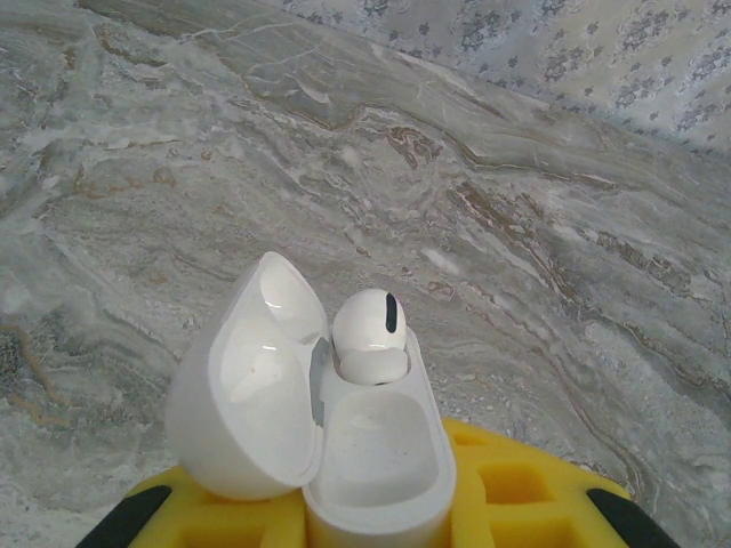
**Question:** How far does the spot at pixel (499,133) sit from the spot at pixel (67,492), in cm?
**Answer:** 44.2 centimeters.

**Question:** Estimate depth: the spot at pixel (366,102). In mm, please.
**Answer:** 397 millimeters.

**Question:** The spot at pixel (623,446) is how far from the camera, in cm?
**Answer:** 32.1 centimeters.

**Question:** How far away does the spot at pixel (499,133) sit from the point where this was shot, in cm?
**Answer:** 45.3 centimeters.

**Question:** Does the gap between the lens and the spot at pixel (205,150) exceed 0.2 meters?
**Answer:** Yes.

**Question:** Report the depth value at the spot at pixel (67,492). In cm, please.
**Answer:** 19.3 centimeters.

